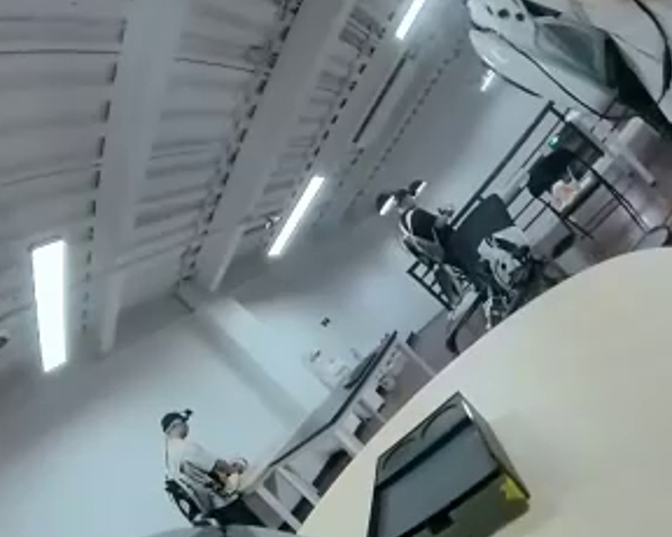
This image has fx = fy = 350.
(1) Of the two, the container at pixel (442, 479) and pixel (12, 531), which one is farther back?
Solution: pixel (12, 531)
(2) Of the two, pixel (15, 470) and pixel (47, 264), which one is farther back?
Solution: pixel (15, 470)
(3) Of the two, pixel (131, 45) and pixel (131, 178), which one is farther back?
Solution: pixel (131, 178)
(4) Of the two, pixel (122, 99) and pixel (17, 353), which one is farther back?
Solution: pixel (17, 353)
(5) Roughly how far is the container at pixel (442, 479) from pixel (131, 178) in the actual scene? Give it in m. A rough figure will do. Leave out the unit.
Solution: 2.3
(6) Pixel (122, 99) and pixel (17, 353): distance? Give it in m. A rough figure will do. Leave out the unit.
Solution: 2.3
